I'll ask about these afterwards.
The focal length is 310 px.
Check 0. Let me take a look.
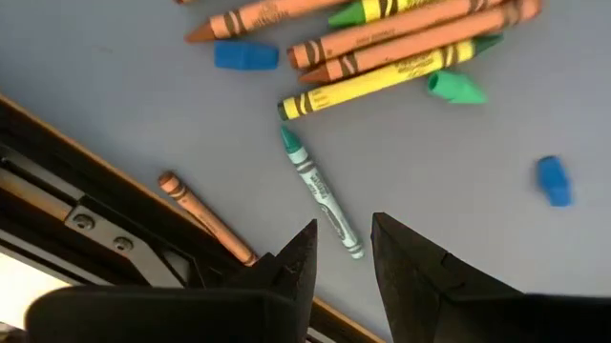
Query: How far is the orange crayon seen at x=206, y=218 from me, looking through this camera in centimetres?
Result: 17.7 cm
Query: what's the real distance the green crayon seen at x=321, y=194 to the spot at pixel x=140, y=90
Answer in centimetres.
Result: 10.3 cm
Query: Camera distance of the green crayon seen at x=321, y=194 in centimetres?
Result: 17.1 cm
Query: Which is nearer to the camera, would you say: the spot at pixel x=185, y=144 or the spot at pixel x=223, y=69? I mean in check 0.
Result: the spot at pixel x=223, y=69
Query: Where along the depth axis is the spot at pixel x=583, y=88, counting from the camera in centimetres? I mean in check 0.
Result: 14.0 cm
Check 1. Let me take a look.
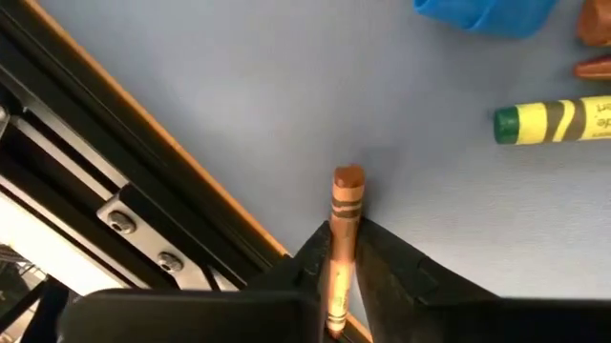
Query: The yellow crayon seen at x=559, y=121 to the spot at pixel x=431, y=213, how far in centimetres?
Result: 4.5 cm
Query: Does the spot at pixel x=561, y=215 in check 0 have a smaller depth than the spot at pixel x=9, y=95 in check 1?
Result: nope
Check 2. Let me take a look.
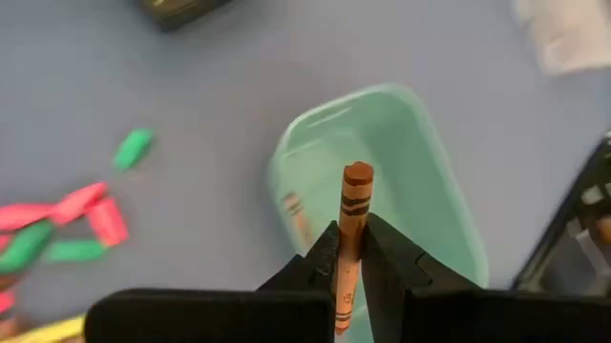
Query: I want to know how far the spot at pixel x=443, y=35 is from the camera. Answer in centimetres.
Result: 29.9 cm
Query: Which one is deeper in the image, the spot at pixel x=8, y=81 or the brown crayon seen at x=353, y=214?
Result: the spot at pixel x=8, y=81
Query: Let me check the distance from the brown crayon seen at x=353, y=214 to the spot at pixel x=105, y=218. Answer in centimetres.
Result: 14.6 cm
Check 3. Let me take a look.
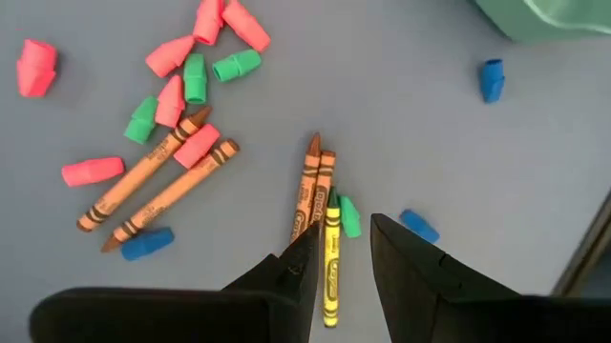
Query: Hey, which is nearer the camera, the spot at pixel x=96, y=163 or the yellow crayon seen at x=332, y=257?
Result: the spot at pixel x=96, y=163
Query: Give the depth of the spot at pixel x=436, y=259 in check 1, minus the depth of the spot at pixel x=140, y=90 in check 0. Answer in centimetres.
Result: -2.8 cm
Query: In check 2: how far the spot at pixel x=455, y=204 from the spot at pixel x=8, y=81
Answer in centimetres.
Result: 26.9 cm
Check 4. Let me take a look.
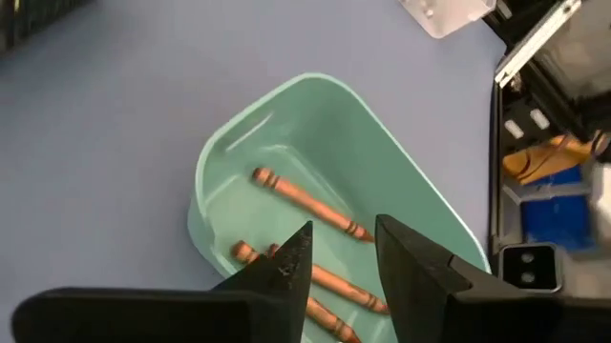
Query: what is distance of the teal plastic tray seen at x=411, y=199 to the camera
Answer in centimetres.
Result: 18.2 cm
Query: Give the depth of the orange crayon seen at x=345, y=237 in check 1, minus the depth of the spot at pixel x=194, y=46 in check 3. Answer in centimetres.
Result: -5.9 cm
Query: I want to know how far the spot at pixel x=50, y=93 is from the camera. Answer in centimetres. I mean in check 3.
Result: 15.2 cm
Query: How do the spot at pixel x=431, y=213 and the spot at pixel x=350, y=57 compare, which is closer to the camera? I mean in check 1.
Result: the spot at pixel x=350, y=57
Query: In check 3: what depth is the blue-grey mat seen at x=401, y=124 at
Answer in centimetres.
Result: 18.7 cm
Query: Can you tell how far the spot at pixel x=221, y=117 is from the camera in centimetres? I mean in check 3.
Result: 16.8 cm
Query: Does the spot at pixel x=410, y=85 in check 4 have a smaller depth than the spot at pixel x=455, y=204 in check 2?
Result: nope
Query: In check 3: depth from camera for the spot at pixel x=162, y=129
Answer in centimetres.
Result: 16.5 cm
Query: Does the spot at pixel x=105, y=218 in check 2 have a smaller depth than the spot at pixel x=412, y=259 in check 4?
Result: nope
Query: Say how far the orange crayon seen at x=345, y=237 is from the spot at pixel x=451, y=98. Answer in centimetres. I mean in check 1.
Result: 5.1 cm
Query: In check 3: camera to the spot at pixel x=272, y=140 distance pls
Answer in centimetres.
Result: 17.6 cm
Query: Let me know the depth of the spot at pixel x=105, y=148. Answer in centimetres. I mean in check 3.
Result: 16.2 cm
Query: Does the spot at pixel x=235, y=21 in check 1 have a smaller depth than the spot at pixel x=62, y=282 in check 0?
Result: yep
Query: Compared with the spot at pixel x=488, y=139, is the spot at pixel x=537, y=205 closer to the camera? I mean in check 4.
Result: nope
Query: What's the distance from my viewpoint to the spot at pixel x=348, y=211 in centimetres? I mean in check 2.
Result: 8.8 cm
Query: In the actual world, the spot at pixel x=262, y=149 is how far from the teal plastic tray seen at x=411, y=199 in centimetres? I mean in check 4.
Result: 9.4 cm
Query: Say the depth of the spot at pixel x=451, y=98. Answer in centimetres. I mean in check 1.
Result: 7.9 cm
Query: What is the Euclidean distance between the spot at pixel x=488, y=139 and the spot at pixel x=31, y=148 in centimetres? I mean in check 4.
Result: 42.1 cm
